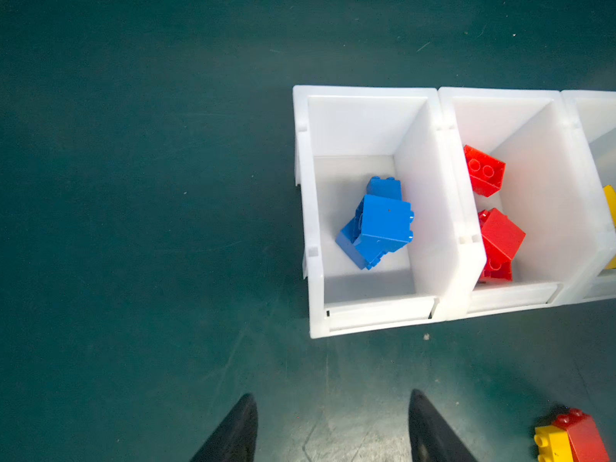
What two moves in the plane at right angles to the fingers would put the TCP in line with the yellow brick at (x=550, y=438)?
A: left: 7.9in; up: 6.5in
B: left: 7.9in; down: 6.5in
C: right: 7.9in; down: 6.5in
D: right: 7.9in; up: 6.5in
C
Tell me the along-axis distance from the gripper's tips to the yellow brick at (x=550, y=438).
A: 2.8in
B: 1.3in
A
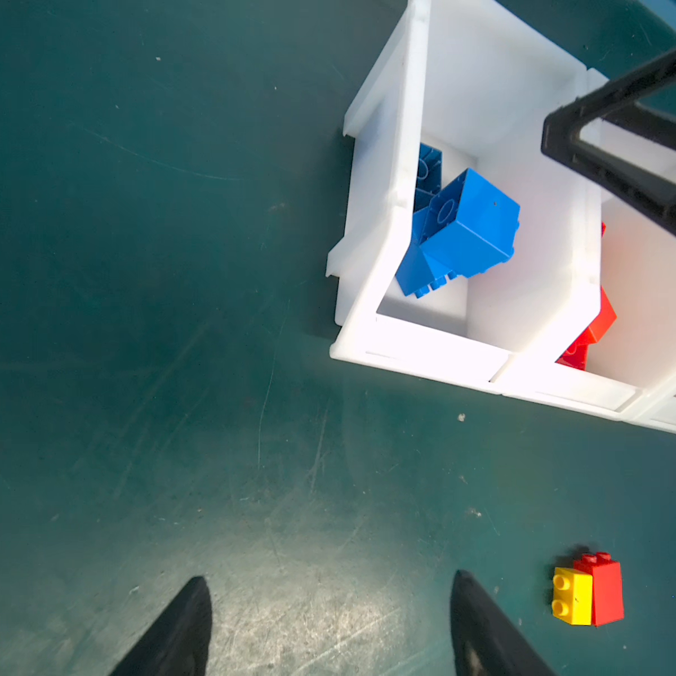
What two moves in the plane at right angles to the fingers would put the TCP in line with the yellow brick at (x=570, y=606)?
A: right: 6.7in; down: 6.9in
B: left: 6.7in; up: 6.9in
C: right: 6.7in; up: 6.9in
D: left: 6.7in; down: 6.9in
A
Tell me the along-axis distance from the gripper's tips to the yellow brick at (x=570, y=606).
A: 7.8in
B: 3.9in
B
